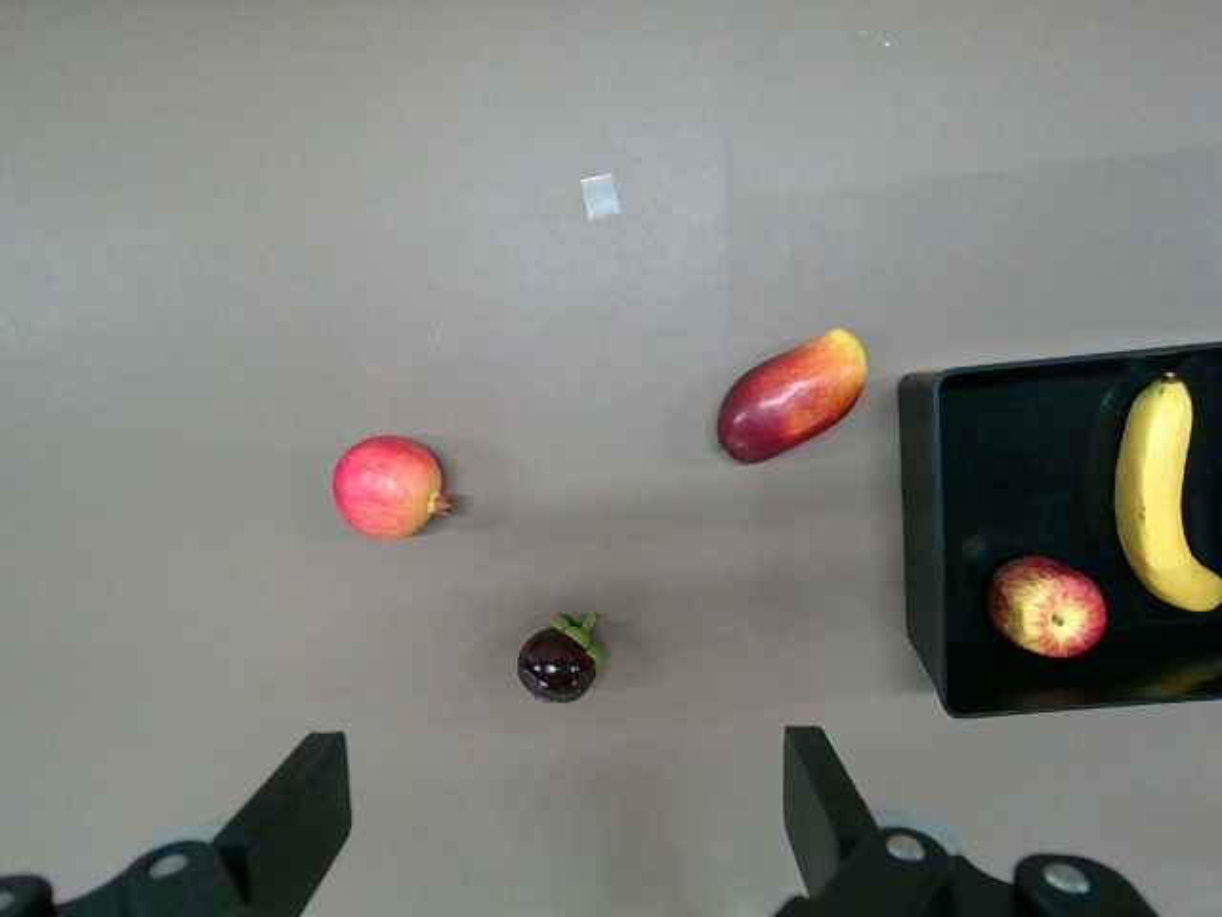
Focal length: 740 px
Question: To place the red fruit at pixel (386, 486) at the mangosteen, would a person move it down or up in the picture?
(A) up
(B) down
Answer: B

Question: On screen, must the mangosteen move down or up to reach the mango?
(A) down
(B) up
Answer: B

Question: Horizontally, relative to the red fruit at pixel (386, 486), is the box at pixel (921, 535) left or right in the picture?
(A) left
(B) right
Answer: B

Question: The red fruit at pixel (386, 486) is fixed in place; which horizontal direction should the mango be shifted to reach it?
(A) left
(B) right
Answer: A

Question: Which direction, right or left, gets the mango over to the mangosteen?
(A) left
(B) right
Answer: A

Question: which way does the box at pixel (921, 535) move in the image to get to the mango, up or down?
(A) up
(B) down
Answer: A

